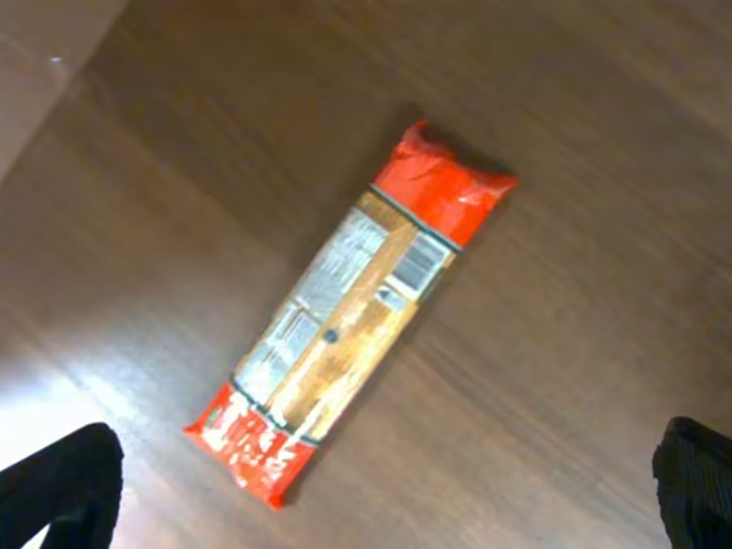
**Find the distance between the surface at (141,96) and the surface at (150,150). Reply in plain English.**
Just about 0.047 metres.

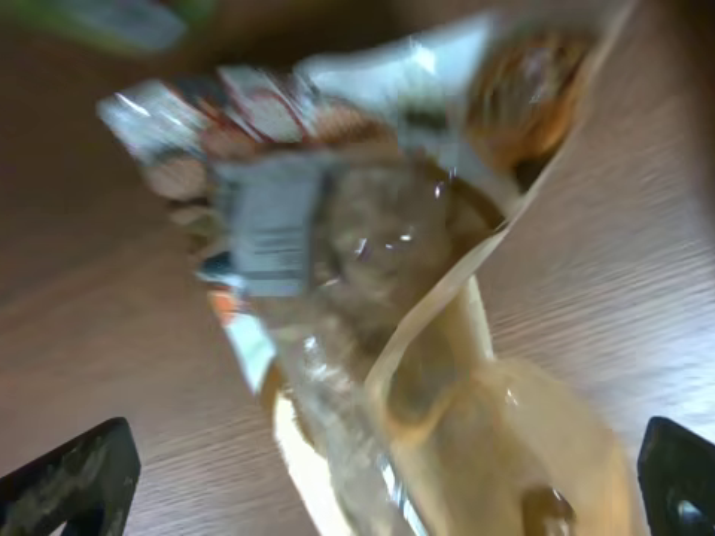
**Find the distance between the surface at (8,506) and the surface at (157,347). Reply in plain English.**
Just about 0.123 metres.

